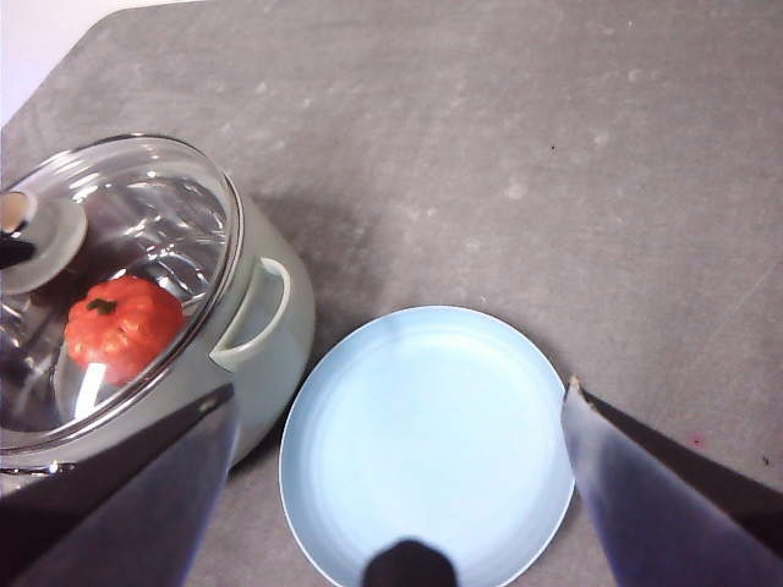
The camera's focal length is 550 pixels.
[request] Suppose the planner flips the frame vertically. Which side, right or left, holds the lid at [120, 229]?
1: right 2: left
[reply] 2
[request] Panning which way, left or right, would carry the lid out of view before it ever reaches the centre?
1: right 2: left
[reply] 1
